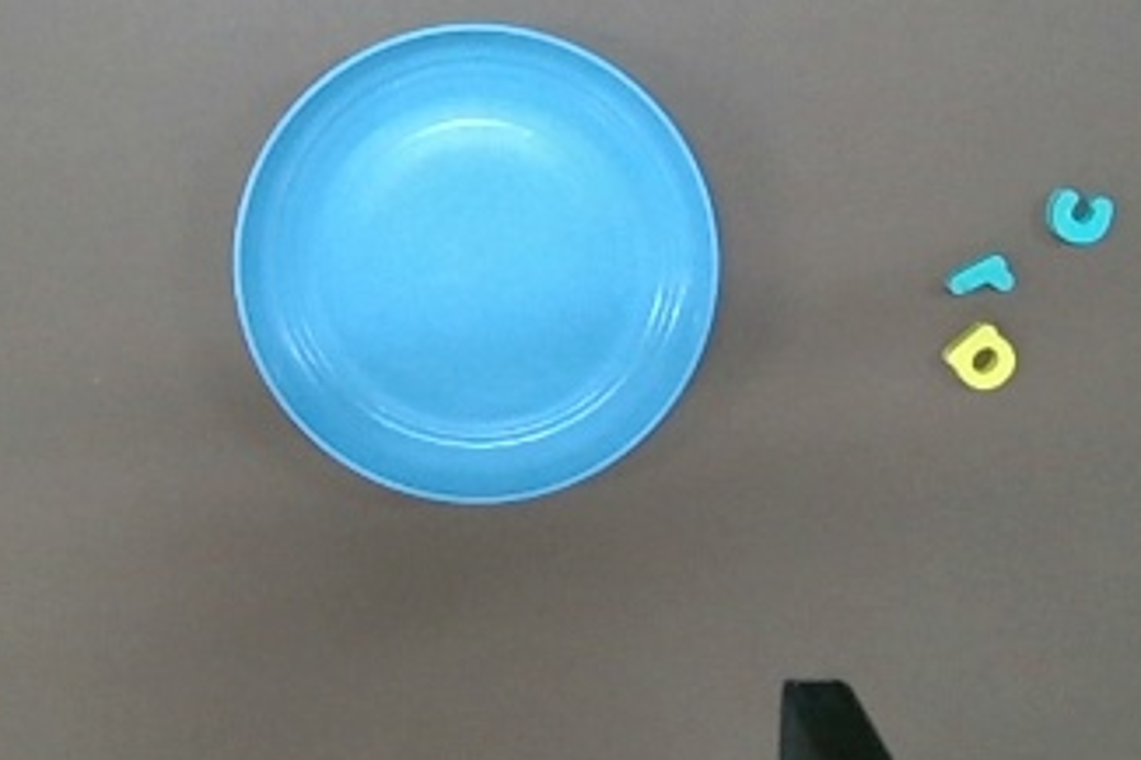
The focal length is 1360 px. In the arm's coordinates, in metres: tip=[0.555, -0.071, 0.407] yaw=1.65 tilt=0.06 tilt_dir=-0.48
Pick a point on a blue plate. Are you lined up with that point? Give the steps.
Blue plate: pixel (477, 218)
Spot straight below the gripper: (475, 212)
Error right in the image ≈ 0.000 m
Error up in the image ≈ -0.002 m
Image right, in the arm's axes = (cos(yaw), sin(yaw)) = (cos(1.65), sin(1.65)) = (-0.079, 0.997)
Image up, in the arm's axes = (-sin(yaw), cos(yaw)) = (-0.997, -0.079)
Move = error right × image right + error up × image up = 0.000 × (-0.079, 0.997) + (-0.002) × (-0.997, -0.079) = (0.002, 0.000) m
Goal = tip + move = (0.555, -0.071) + (0.002, 0.000) = (0.557, -0.071) m
Length of the move = √(0.002² + 0.000²) = 0.002 m
Lined up (within 0.02 m)? 0.002 < 0.02, so yes
